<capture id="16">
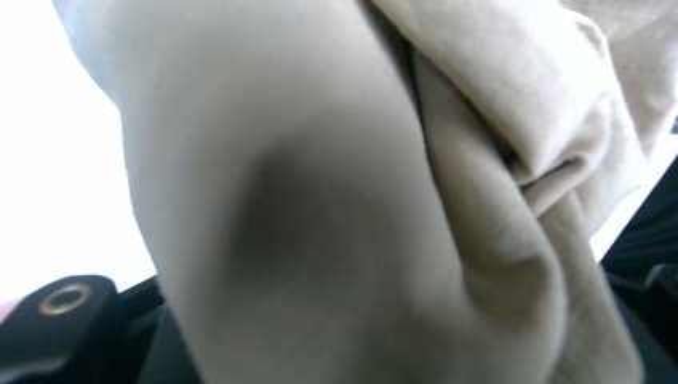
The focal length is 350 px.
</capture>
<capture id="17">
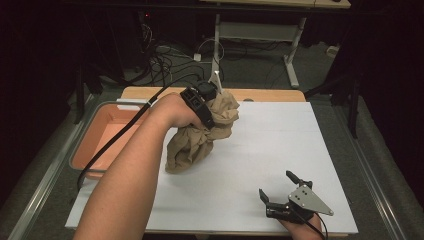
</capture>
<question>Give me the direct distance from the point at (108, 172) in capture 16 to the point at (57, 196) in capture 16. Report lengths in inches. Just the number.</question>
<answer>1.7</answer>
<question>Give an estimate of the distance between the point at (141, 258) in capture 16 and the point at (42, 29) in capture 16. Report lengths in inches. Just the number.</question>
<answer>7.4</answer>
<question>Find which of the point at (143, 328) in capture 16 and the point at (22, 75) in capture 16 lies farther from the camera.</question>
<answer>point at (22, 75) in capture 16</answer>
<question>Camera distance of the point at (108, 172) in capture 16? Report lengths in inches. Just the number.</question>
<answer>10.6</answer>
